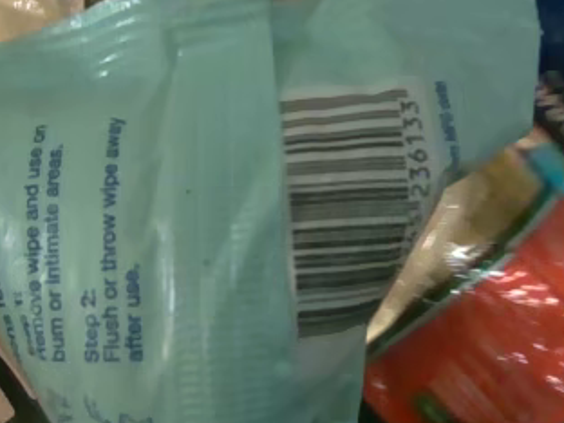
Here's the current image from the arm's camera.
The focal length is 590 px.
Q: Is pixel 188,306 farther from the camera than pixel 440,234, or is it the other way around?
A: Pixel 440,234
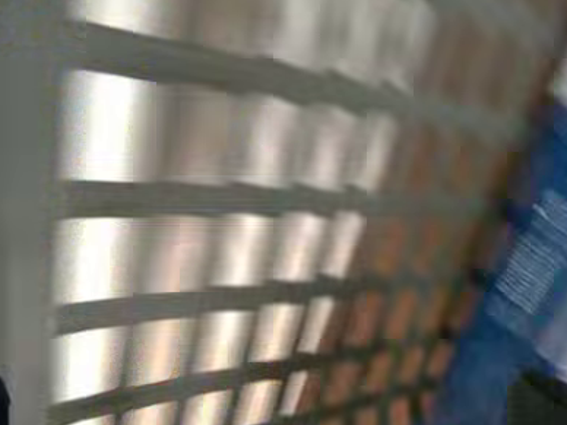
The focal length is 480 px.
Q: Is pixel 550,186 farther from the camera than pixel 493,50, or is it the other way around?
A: Pixel 493,50
